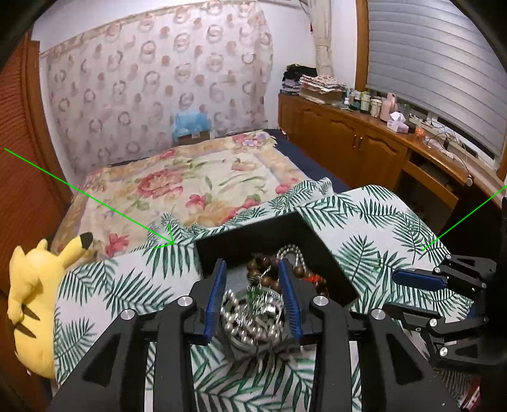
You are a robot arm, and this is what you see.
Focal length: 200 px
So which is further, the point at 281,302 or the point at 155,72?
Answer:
The point at 155,72.
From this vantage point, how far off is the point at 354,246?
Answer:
260 mm.
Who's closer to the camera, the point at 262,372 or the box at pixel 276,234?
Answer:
The point at 262,372.
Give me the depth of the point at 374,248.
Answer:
256 mm.
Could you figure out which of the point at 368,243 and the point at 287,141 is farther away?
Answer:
The point at 287,141.
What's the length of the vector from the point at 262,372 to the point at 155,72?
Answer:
2043 mm.
